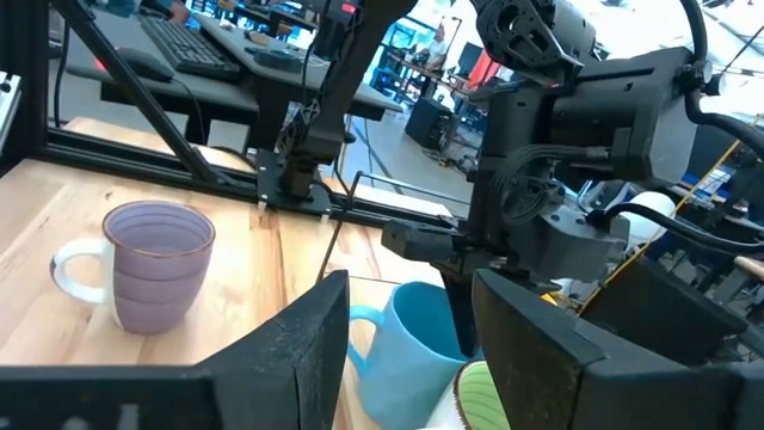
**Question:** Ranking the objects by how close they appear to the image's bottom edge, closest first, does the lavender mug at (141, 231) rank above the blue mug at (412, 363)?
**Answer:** No.

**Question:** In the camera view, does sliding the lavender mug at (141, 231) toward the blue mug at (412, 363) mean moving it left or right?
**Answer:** Right.

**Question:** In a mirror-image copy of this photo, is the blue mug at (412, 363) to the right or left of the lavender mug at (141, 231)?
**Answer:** Left.

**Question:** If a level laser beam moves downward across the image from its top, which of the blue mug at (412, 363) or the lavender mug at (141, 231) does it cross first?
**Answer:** The lavender mug.

